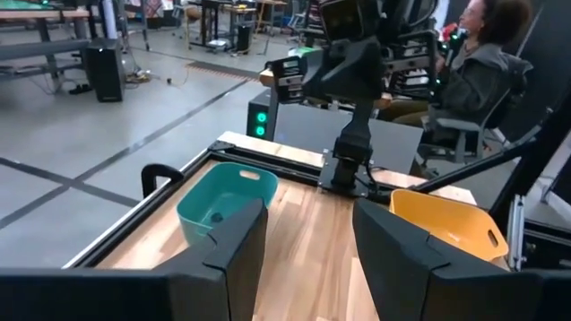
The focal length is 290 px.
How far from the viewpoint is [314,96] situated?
0.286 metres

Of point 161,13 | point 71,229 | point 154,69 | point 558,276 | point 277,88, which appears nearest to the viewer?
point 558,276

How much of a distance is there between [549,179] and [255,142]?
3.133 meters

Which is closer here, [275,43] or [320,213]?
[320,213]

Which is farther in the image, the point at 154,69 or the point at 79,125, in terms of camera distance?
the point at 154,69

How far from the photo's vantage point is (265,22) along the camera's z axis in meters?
6.237

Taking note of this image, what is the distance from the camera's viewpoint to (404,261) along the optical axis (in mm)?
68

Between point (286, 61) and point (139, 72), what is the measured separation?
4438 millimetres

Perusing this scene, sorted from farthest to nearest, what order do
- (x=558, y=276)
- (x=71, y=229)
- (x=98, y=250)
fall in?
(x=71, y=229) > (x=98, y=250) > (x=558, y=276)

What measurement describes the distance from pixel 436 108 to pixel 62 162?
2755 millimetres

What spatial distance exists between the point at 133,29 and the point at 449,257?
6.953 metres

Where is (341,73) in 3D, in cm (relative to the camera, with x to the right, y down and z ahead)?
(5.5, -8.5, 28.3)

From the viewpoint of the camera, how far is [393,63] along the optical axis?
0.298 m

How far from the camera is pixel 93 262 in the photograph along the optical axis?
474 mm

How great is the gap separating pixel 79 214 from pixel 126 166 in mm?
597

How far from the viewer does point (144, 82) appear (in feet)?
13.434

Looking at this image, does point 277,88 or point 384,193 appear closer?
point 277,88

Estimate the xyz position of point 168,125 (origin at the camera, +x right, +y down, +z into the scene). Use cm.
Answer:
(-120.6, -35.7, 300.7)

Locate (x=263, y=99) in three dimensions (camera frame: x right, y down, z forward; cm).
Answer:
(-17.9, -51.3, 243.8)

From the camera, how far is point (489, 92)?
5.813 ft

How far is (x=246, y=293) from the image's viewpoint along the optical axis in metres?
0.074

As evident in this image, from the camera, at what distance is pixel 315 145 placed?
171.7 centimetres

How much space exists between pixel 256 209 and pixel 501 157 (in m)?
0.692
